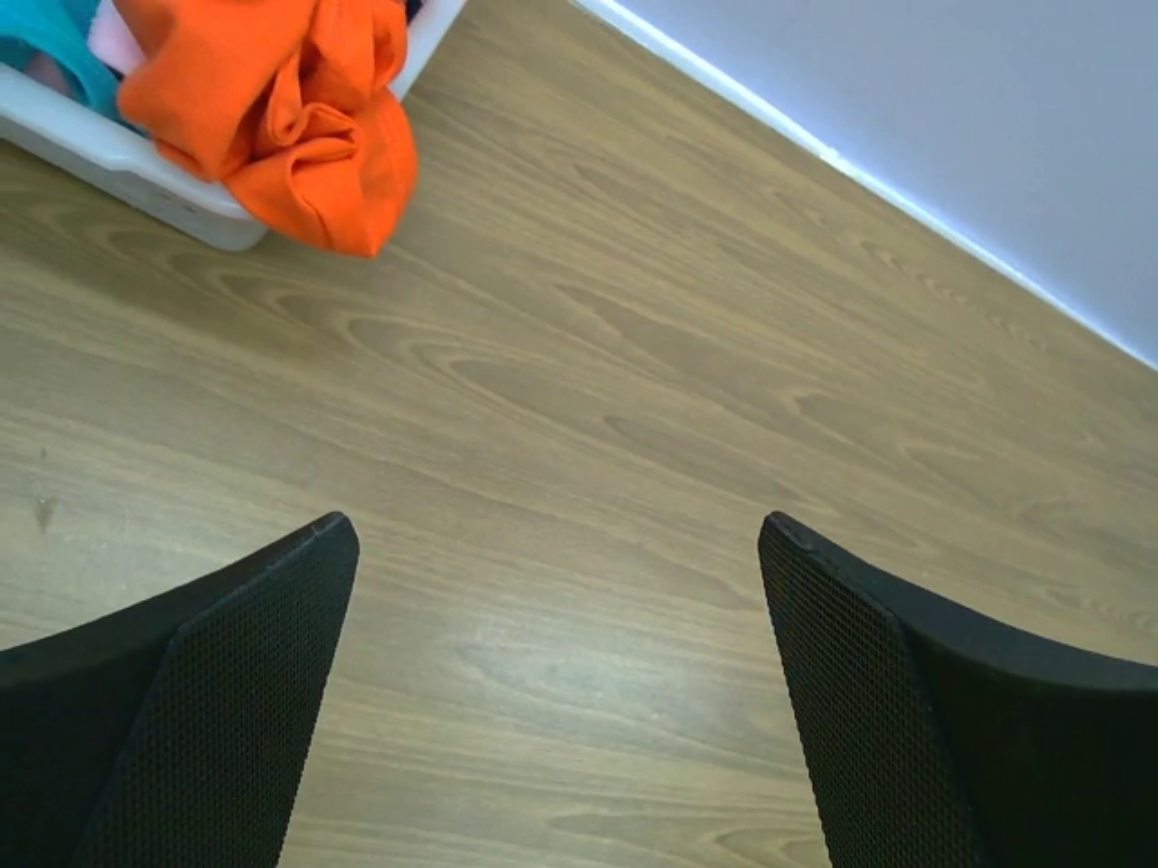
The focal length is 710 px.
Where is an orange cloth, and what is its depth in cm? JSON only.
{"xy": [263, 94], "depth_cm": 23.5}
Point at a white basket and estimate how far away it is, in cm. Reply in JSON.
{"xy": [55, 127], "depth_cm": 23.2}
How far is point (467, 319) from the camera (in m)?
0.40
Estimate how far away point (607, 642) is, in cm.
38.1
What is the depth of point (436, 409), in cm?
37.5
